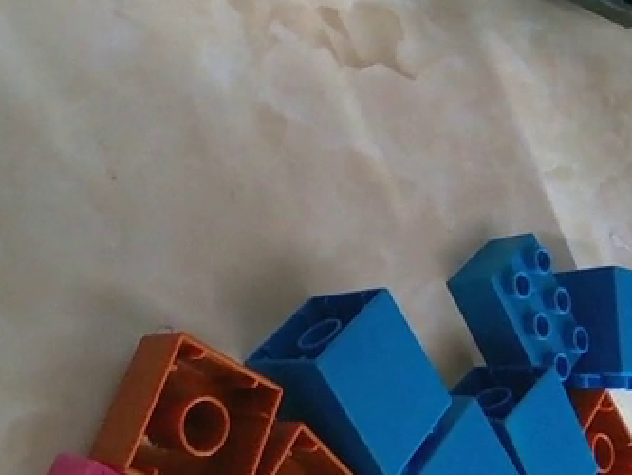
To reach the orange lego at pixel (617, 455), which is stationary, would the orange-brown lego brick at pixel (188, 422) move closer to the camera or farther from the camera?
farther

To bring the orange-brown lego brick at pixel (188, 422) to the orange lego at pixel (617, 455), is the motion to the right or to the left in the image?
right

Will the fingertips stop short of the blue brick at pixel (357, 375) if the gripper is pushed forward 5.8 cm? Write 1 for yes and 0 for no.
1

